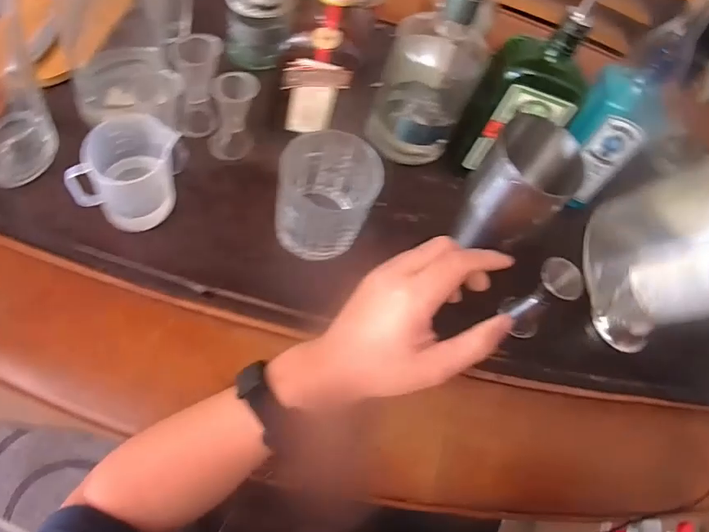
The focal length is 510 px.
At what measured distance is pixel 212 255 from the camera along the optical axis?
0.449m

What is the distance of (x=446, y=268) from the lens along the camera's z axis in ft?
1.017

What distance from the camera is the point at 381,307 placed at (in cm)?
30.5

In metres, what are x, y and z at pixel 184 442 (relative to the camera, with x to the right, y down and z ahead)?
(-0.114, 0.123, 0.316)

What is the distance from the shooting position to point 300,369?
32.0cm

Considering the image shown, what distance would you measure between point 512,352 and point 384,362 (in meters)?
0.197

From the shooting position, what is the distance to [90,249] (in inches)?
16.61

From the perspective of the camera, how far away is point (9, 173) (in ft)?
1.367

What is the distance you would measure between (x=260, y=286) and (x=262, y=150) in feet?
0.499

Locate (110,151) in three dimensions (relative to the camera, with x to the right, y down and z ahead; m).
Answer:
(-0.225, -0.102, 0.417)

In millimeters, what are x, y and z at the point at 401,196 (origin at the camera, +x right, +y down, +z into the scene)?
(50, -74, 530)

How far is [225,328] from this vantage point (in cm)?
42.3

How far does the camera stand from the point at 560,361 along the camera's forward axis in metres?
0.460

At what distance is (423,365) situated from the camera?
1.018ft
